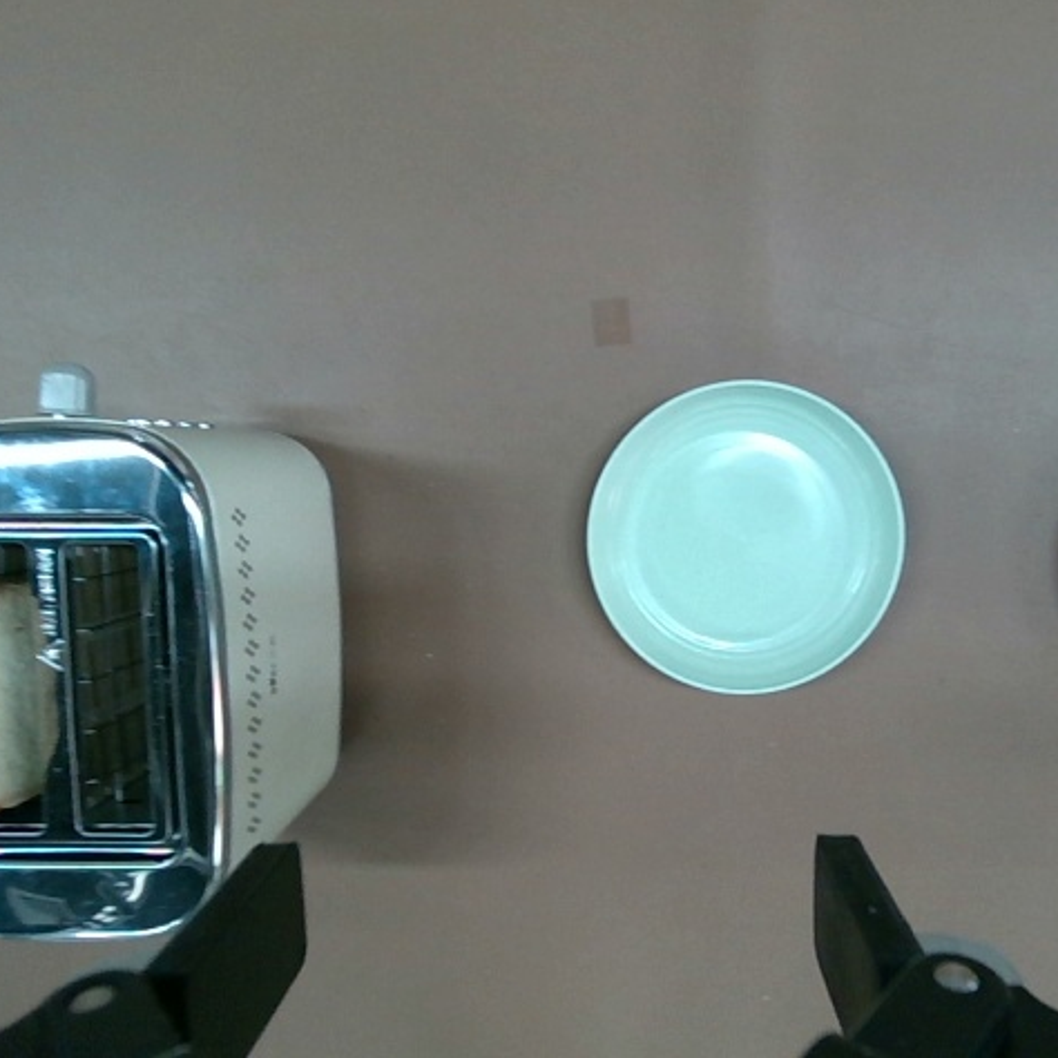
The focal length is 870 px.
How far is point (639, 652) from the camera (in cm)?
55.4
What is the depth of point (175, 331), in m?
0.565
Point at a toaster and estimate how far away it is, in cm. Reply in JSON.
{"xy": [168, 543], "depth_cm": 39.2}
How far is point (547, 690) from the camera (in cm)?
58.1
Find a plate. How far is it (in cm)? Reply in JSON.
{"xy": [748, 512], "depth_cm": 56.0}
